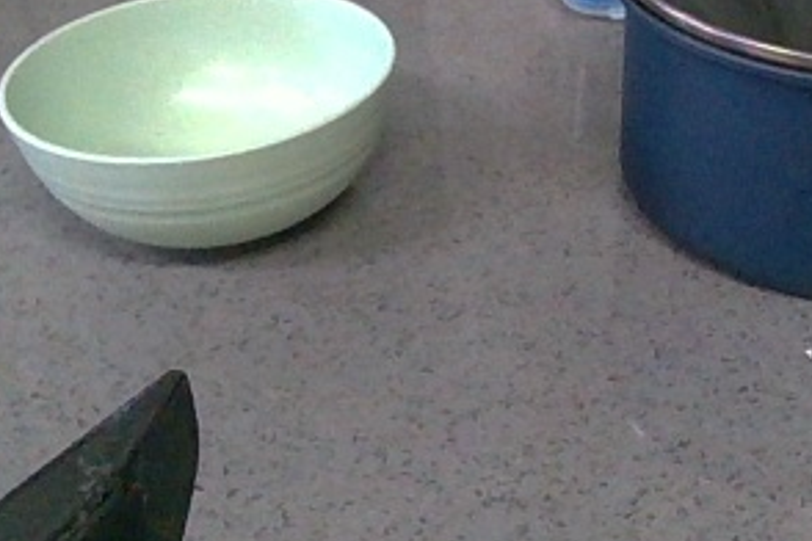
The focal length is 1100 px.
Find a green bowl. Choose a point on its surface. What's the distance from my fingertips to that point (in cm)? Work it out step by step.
Where the fingertips would meet: pixel (623, 403), depth: about 10.0 cm
Green bowl: pixel (200, 117), depth: about 42.9 cm
Forward = object depth - fingertip depth = 42.9 - 10.0 = 32.9 cm
Right of the fingertips: about -13.9 cm
Down from the fingertips: about -3.8 cm
Straight-line distance = sqrt(forward^2 + right^2 + down^2) = sqrt(32.9^2 + (-13.9)^2 + (-3.8)^2) = 35.9 cm
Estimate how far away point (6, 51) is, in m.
0.523
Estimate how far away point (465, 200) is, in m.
0.409
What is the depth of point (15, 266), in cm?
37.4
